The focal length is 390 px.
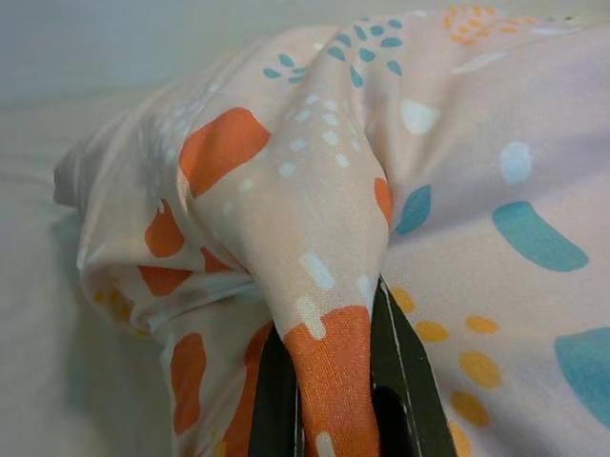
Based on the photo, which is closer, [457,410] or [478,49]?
[457,410]

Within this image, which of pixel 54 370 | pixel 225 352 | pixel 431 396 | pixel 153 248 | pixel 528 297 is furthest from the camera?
pixel 54 370

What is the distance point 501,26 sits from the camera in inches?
6.24

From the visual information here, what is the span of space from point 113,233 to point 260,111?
0.316ft

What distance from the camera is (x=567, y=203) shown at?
0.103 metres

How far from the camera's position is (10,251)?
0.407 m

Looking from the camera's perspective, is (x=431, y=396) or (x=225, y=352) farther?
(x=225, y=352)

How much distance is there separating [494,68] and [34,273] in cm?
43.0

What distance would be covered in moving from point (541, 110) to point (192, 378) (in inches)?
5.51

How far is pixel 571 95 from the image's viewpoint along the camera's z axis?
0.116 metres

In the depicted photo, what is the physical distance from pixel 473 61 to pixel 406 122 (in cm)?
3.9

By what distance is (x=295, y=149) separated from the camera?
97mm

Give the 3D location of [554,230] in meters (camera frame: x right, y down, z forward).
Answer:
(0.064, 0.001, 0.101)

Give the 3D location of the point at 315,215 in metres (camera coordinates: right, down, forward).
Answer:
(0.001, -0.002, 0.078)

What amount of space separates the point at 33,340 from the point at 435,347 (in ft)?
1.161

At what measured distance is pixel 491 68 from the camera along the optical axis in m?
0.128

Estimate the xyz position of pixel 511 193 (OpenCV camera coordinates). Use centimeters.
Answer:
(5.5, -0.9, 10.5)

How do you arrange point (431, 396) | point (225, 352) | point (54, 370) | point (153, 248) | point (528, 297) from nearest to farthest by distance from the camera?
point (431, 396) → point (528, 297) → point (225, 352) → point (153, 248) → point (54, 370)

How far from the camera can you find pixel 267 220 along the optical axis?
3.13 inches

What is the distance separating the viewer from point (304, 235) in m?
0.075

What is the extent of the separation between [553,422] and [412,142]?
0.078 m

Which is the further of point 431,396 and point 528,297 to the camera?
point 528,297

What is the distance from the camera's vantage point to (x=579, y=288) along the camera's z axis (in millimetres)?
92
